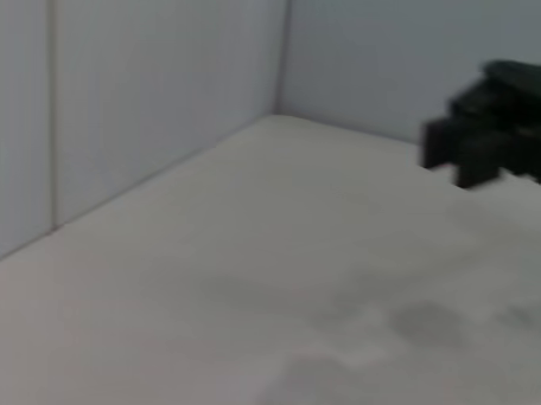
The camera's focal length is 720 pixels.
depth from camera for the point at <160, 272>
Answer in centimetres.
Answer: 46.7 cm
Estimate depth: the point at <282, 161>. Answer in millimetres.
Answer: 682 mm
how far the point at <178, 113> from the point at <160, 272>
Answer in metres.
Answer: 0.193 m
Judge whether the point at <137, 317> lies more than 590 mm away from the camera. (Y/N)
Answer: N
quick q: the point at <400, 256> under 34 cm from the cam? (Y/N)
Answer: N
